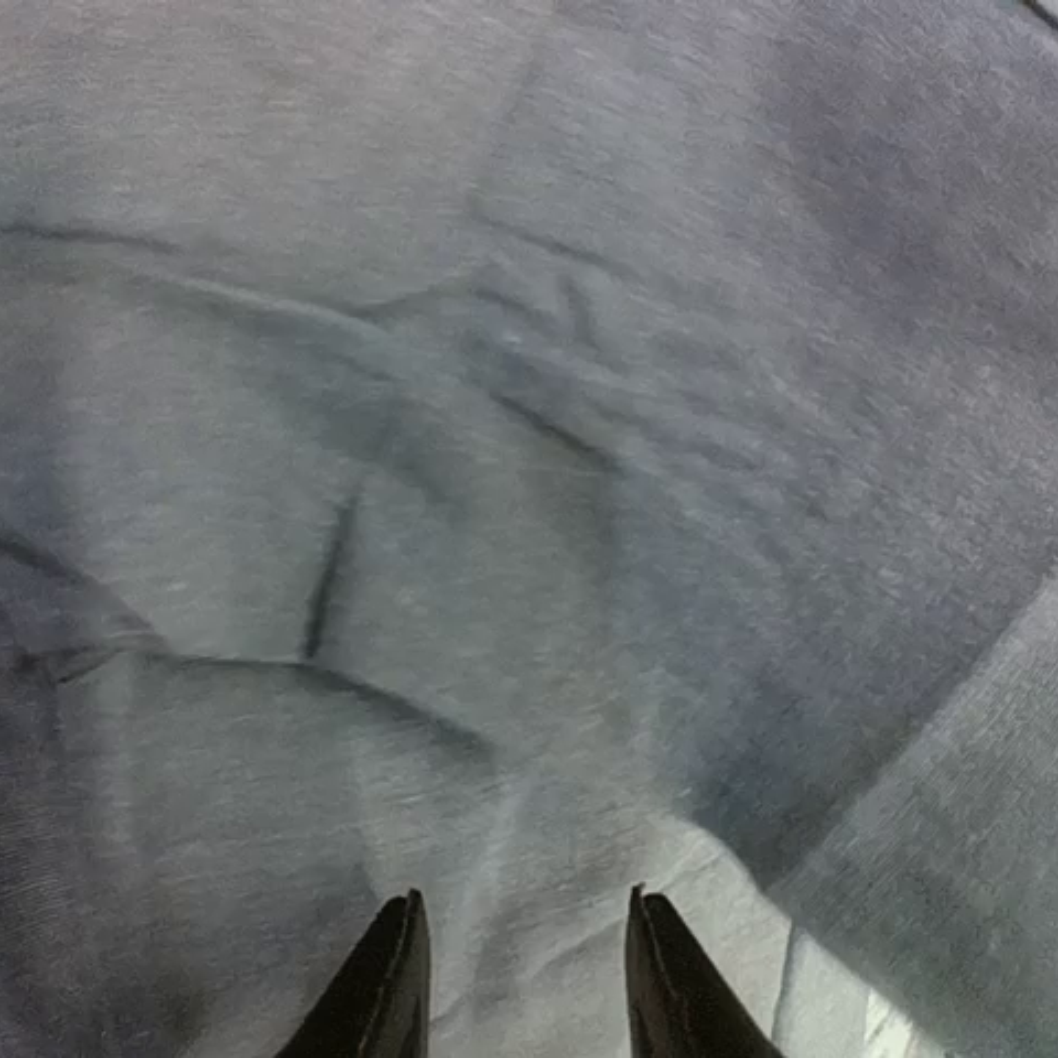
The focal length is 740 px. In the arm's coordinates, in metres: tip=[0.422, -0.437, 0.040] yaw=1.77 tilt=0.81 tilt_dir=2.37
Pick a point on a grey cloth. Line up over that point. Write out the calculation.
Grey cloth: pixel (466, 450)
Spot straight below the gripper: (435, 877)
Gap right in the picture ≈ 0.010 m
Gap up in the picture ≈ 0.067 m
Picture right, in the arm's axes = (cos(yaw), sin(yaw)) = (cos(1.77), sin(1.77)) = (-0.198, 0.980)
Picture up, in the arm's axes = (-sin(yaw), cos(yaw)) = (-0.980, -0.198)
Move = gap right × picture right + gap up × picture up = 0.010 × (-0.198, 0.980) + 0.067 × (-0.980, -0.198) = (-0.068, -0.003) m
New position = tip + move = (0.422, -0.437) + (-0.068, -0.003) = (0.354, -0.440) m
Length of the move = √((-0.068)² + (-0.003)²) = 0.068 m
Lined up before the move (within 0.02 m)? 0.068 ≥ 0.02, so no
